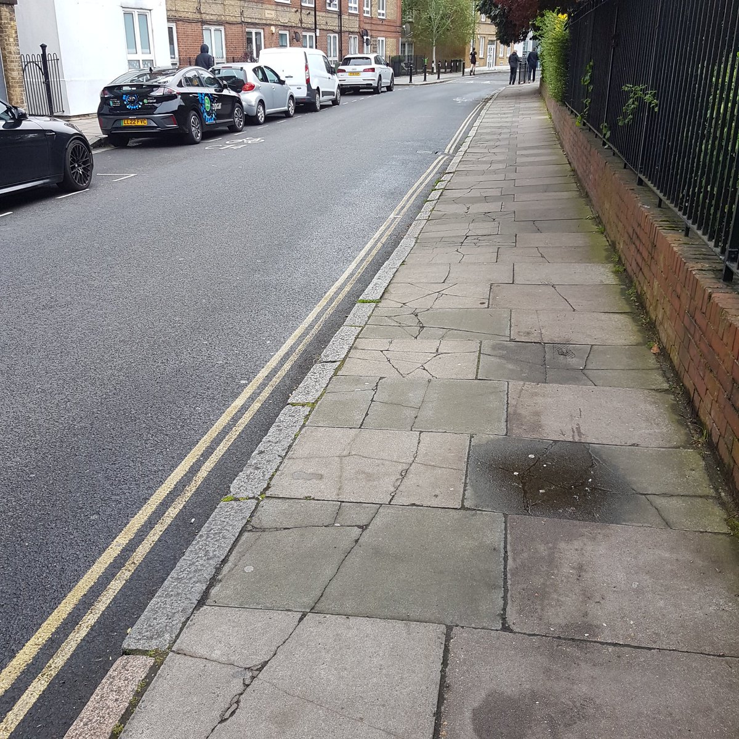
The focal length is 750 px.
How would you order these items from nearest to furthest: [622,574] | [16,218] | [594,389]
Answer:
[622,574] < [594,389] < [16,218]

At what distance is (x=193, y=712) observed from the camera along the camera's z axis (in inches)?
91.6

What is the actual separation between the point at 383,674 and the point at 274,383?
2.69m

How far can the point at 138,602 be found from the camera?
115 inches

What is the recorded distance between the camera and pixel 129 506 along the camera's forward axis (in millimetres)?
3535

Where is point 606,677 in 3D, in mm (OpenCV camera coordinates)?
(759, 983, 2412)

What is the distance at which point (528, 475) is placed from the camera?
361 cm

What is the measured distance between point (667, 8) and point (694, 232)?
2.28 meters

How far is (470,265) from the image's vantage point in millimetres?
7266

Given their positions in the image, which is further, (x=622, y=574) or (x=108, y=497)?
(x=108, y=497)

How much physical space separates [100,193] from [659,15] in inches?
328

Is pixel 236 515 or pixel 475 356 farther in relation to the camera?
pixel 475 356

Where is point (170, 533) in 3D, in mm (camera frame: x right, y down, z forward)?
(-881, 725, 3348)

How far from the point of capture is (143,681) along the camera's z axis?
2473 millimetres

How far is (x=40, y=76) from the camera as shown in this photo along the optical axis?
22.2 m

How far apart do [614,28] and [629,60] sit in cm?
116

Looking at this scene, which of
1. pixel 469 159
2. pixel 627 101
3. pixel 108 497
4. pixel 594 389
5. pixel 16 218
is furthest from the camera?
pixel 469 159

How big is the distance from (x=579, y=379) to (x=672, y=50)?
9.34ft

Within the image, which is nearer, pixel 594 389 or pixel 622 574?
pixel 622 574

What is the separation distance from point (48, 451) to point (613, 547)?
2879 mm

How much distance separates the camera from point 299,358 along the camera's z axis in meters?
5.31

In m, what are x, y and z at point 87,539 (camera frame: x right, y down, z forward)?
(-1.23, 0.74, 3.29)

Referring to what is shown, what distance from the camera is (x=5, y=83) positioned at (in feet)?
65.5
